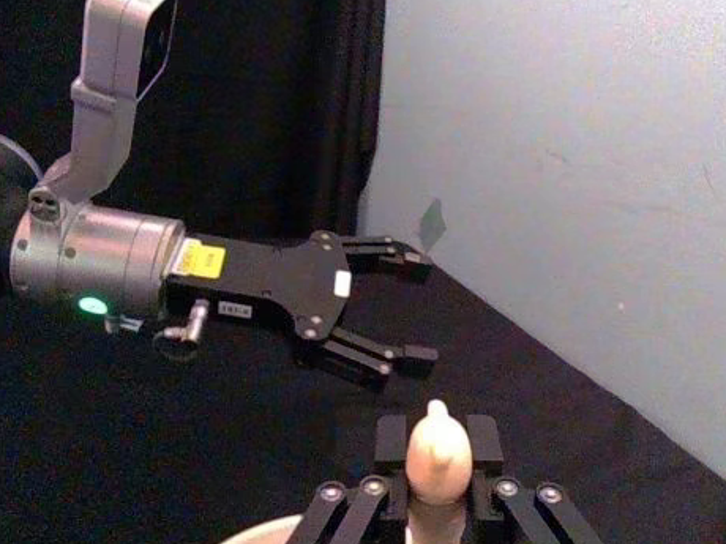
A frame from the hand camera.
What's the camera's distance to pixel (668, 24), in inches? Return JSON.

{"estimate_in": 18.2}

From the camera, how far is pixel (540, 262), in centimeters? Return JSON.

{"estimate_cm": 62.1}

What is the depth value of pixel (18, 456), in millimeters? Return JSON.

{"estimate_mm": 397}

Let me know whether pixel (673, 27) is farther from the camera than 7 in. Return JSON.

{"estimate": true}

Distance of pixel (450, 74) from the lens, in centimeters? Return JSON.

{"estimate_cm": 75.2}

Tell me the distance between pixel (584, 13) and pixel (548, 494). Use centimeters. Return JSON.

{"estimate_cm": 52.3}

